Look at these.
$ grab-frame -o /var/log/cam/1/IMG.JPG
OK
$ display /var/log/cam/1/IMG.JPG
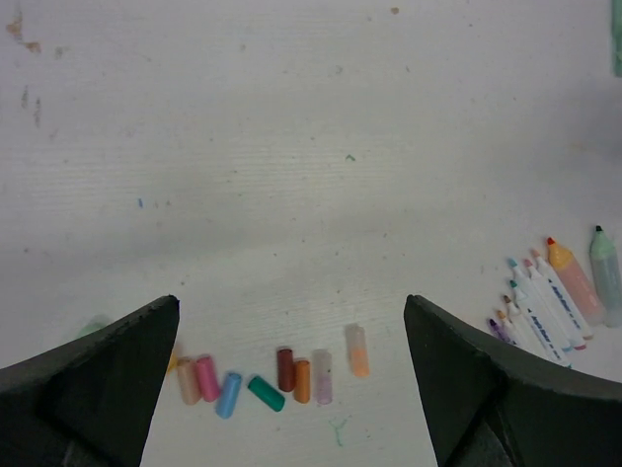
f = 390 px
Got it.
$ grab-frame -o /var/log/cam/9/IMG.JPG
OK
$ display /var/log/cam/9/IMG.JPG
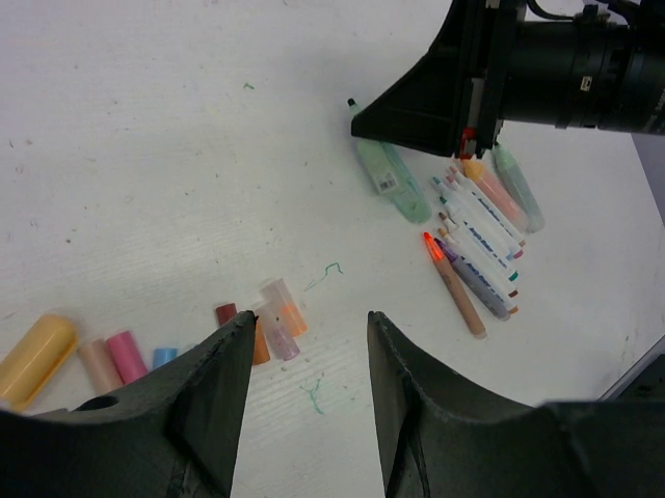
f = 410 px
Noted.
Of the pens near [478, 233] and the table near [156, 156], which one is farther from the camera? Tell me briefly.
The pens sits farther back.
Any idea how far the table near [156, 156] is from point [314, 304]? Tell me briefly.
approx 142 mm
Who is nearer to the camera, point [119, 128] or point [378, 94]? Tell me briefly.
Going with point [119, 128].
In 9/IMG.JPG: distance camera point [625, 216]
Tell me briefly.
Approximately 537 mm.
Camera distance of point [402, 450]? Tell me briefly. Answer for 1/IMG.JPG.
Its depth is about 331 mm.
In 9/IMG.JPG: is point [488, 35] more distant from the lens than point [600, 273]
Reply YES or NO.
NO
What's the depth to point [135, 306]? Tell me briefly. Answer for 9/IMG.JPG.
Depth: 231 mm.
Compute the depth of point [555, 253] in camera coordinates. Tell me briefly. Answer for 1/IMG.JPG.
348 mm.
